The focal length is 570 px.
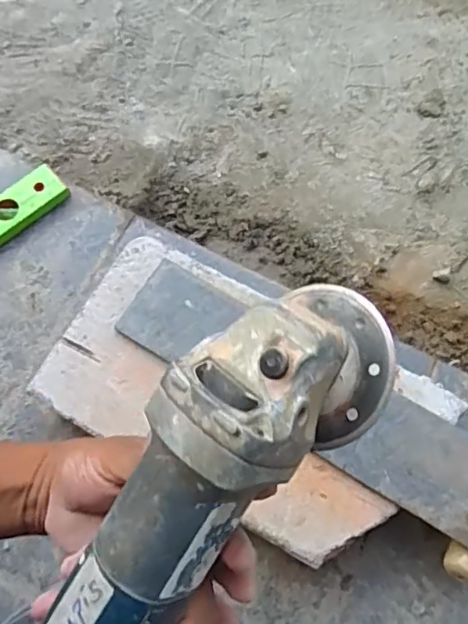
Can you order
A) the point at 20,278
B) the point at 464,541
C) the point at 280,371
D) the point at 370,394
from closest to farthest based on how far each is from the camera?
1. the point at 280,371
2. the point at 370,394
3. the point at 464,541
4. the point at 20,278

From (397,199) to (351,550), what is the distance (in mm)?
469

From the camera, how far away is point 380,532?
58.4cm

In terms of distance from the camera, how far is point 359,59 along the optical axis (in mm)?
890

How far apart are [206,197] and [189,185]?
3.0 cm

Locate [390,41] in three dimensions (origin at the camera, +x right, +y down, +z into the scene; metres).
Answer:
(0.264, -0.455, 0.906)

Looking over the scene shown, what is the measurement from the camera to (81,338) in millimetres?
583

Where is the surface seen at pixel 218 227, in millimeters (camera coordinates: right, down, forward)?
(-19, -123, 808)

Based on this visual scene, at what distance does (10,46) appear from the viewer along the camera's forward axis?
85.5 centimetres

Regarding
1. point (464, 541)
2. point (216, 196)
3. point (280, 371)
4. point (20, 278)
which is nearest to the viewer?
point (280, 371)

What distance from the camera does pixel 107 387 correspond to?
0.57m

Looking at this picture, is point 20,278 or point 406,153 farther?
point 406,153

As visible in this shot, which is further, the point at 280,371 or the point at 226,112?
the point at 226,112

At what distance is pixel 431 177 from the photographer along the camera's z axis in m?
0.80

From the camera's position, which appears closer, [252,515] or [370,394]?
[370,394]

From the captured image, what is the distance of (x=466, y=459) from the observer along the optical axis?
1.709 feet

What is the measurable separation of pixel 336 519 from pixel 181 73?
67.4 centimetres

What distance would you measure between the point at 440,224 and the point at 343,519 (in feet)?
1.48

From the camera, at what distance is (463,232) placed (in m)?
0.78

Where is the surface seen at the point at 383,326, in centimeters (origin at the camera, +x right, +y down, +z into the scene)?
(8.6, 0.7, 31.6)

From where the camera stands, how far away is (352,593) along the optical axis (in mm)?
573

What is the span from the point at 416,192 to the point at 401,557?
19.10 inches

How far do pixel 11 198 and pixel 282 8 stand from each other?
0.57 metres
